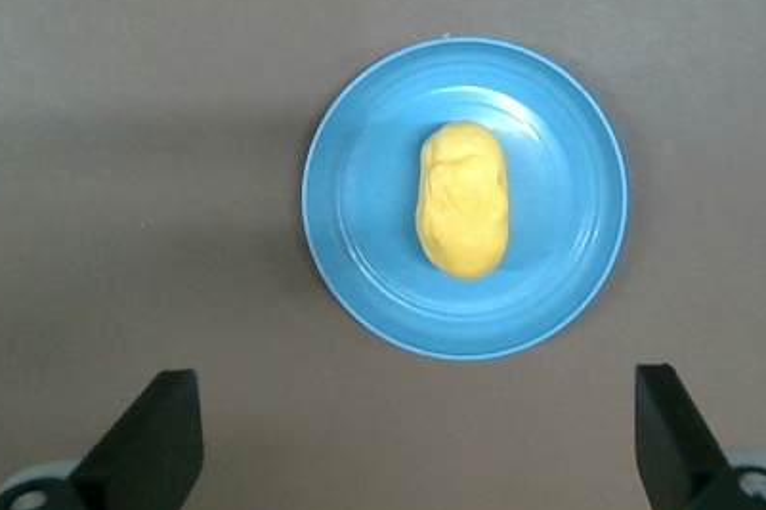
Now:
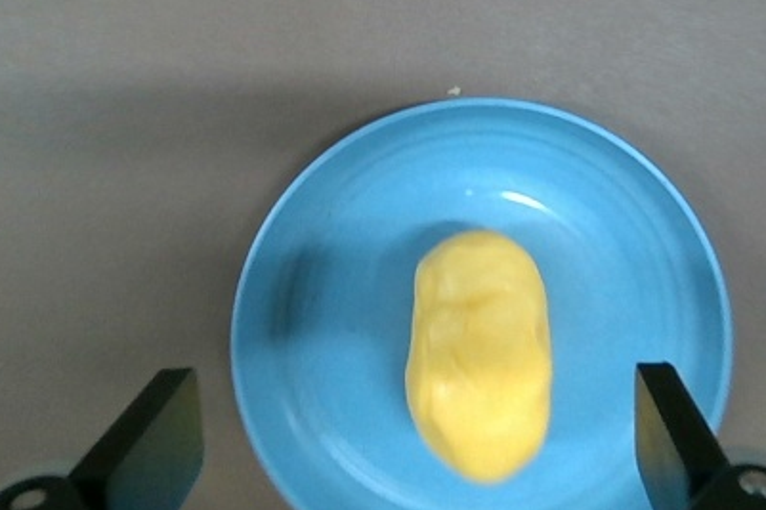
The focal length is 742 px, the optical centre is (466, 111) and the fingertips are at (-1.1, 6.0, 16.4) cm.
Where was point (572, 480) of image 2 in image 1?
[526, 294]
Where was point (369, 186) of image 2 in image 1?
[390, 98]
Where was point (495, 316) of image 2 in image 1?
[471, 168]
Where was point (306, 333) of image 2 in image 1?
[350, 200]
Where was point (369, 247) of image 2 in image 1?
[390, 139]
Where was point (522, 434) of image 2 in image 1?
[490, 243]
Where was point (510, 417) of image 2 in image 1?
[482, 232]
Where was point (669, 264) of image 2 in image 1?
[588, 149]
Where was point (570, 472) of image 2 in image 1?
[525, 289]
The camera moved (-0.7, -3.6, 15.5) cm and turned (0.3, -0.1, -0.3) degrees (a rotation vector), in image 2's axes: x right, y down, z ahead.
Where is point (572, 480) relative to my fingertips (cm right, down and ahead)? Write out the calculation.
Match in image 1: (526, 294)
Lens distortion: small
Corrected for the turn = (526, 294) rotated by (-0.3, 0.1, 0.3) degrees = (526, 298)
Parallax in y = 298 - 480 = -182 px
Pixels from centre = 298 - 111 = 187 px
Depth = (focal length · move down - pixels from centre · move ahead) / parallax = (742 · (-3.6) - 187 · 15.5) / (-182) = (-2671.2 - 2898.5) / (-182) = -5569.7 / (-182) = 30.6 cm
Right of the camera = (x - centre x) · depth / focal length = (572 - 466) · 30.6 / 742 = 4.4 cm
Down from the camera = (y - centre y) · depth / focal length = (480 - 111) · 30.6 / 742 = 15.2 cm
Offset = (right, down, depth) - fingertips = (4.4, 15.2, 30.6) - (-1.1, 6.0, 16.4) = (5.5, 9.2, 14.2) cm
Would the fingertips close on that exact spot? no
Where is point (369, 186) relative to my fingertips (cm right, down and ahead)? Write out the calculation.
Match in image 1: (390, 98)
Lens distortion: small
Corrected for the turn = (390, 98) rotated by (-0.3, 0.1, 0.3) degrees = (391, 101)
Parallax in y = 101 - 186 = -85 px
Pixels from centre = 101 - 111 = -10 px
Depth = (focal length · move down - pixels from centre · move ahead) / parallax = (742 · (-3.6) - (-10) · 15.5) / (-85) = (-2671.2 - (-155)) / (-85) = -2516.2 / (-85) = 29.6 cm
Right of the camera = (x - centre x) · depth / focal length = (369 - 466) · 29.6 / 742 = -3.9 cm
Down from the camera = (y - centre y) · depth / focal length = (186 - 111) · 29.6 / 742 = 3.0 cm
Offset = (right, down, depth) - fingertips = (-3.9, 3.0, 29.6) - (-1.1, 6.0, 16.4) = (-2.8, -3.0, 13.2) cm
Would the fingertips close on that exact spot? no
